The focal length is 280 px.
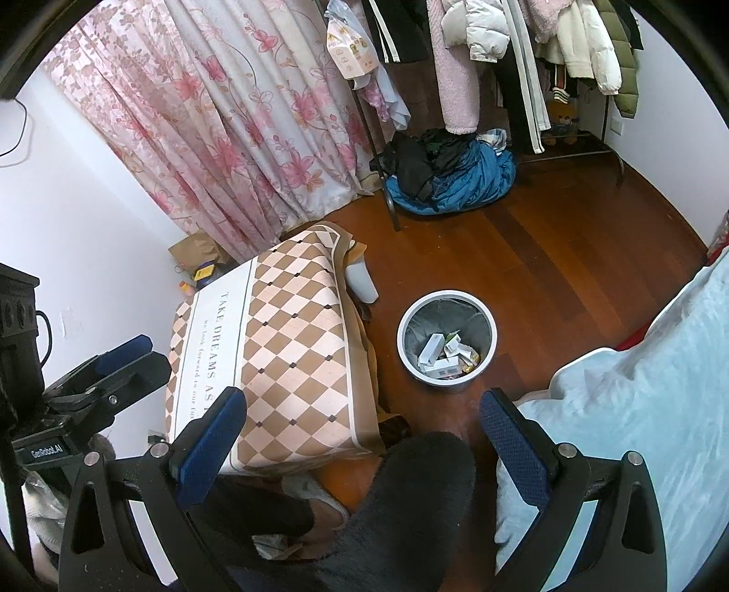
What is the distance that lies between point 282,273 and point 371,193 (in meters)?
0.928

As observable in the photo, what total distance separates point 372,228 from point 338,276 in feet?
2.183

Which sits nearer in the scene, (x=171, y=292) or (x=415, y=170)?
(x=415, y=170)

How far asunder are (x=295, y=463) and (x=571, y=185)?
5.315ft

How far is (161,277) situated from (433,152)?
4.640 feet

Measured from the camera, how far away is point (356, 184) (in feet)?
4.444

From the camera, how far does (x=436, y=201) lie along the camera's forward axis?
3.558ft

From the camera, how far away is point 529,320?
84.8cm

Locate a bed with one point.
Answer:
(638, 410)

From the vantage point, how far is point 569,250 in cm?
90.5

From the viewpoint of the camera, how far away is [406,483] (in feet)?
1.085

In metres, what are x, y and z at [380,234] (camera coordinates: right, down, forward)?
(0.077, -0.338, 1.276)

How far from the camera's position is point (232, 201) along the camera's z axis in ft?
3.597

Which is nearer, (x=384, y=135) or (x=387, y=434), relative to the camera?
(x=387, y=434)

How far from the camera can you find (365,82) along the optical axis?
794 millimetres

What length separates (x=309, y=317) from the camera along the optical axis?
0.605 meters

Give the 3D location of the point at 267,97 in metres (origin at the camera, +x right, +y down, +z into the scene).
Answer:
(-0.407, -0.885, 0.891)

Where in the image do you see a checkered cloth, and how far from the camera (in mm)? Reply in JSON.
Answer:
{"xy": [283, 337], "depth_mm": 602}

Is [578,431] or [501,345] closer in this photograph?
[578,431]
